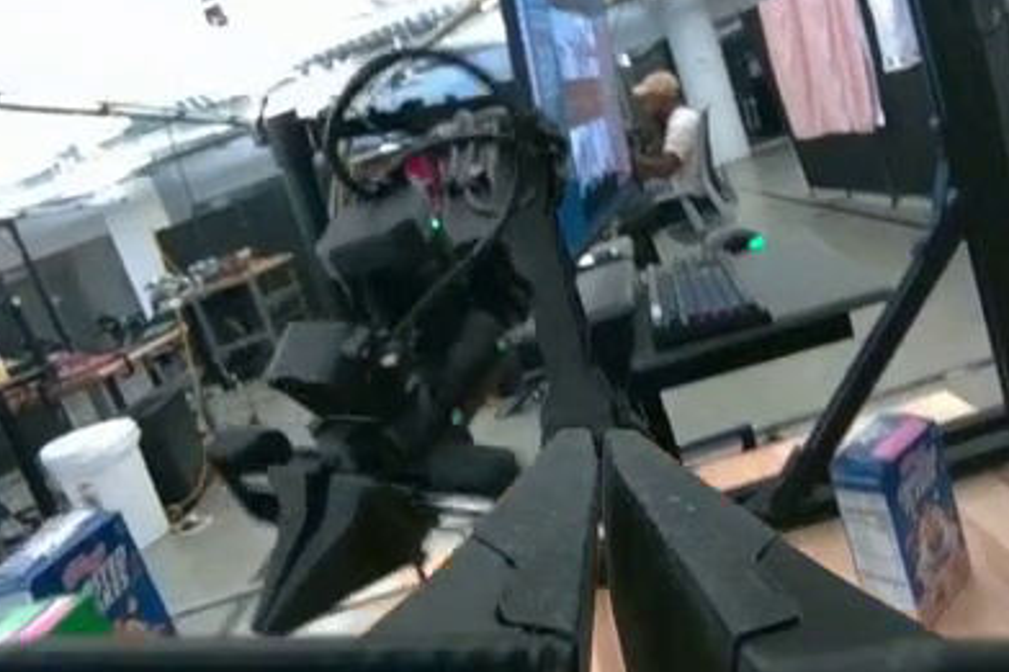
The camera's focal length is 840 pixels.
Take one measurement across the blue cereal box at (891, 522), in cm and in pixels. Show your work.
Physical span: about 8.1 cm
Opposite edges: (846, 533), (957, 508)
Apparent span = sqrt((957 - 846)^2 + (533 - 508)^2) = 114 px
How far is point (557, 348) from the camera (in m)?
0.69
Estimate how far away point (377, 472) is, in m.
0.40
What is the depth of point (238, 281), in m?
5.46
